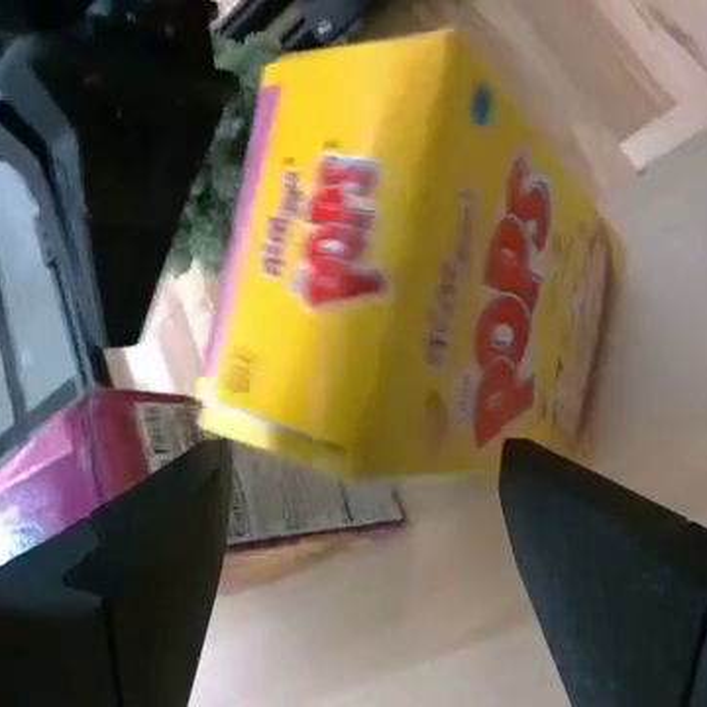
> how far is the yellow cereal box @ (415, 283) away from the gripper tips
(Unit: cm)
3.2
